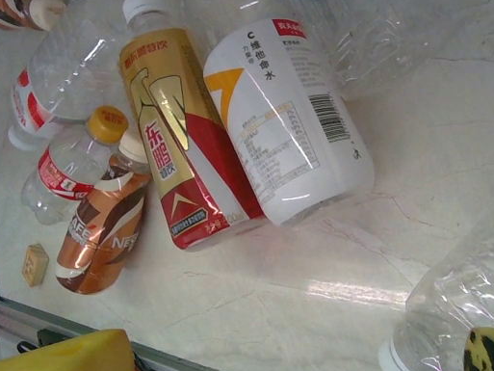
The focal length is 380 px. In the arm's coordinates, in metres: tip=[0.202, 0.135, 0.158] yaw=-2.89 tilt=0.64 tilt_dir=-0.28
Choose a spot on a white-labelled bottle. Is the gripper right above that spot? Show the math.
White-labelled bottle: at (287, 118)
Spot straight below the gripper: (437, 232)
Gap right in the image ≈ -0.060 m
Gap up in the image ≈ 0.064 m
Image right, in the arm's axes = (cos(yaw), sin(yaw)) = (cos(-2.89), sin(-2.89)) = (-0.969, -0.249)
Image up, in the arm's axes = (-sin(yaw), cos(yaw)) = (0.249, -0.969)
Move = gap right * image right + gap up * image up = -0.060 * (-0.969, -0.249) + 0.064 * (0.249, -0.969) = (0.074, -0.047) m
New position = tip + move = (0.202, 0.135) + (0.074, -0.047) = (0.276, 0.088) m
Distance to move = sqrt(0.074^2 + (-0.047)^2) = 0.088 m
Lined up (within 0.02 m)? 0.088 >= 0.02, so no
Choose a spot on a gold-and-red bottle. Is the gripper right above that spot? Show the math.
Gold-and-red bottle: at (181, 146)
Spot straight below the gripper: (437, 232)
Gap right in the image ≈ -0.138 m
Gap up in the image ≈ 0.051 m
Image right, in the arm's axes = (cos(yaw), sin(yaw)) = (cos(-2.89), sin(-2.89)) = (-0.969, -0.249)
Image up, in the arm's axes = (-sin(yaw), cos(yaw)) = (0.249, -0.969)
Move = gap right * image right + gap up * image up = -0.138 * (-0.969, -0.249) + 0.051 * (0.249, -0.969) = (0.146, -0.015) m
New position = tip + move = (0.202, 0.135) + (0.146, -0.015) = (0.348, 0.120) m
Distance to move = sqrt(0.146^2 + (-0.015)^2) = 0.147 m
Lined up (within 0.02 m)? 0.147 >= 0.02, so no
